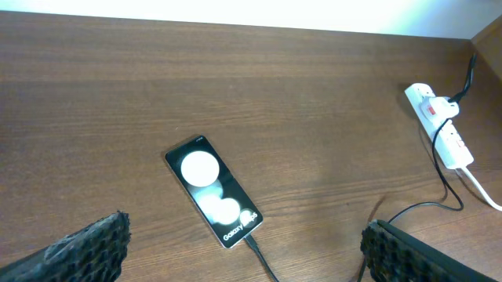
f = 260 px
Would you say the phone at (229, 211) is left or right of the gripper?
left
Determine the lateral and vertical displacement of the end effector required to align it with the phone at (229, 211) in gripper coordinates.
left: 0.032 meters and down: 0.181 meters
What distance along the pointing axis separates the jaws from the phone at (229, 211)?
0.216 meters
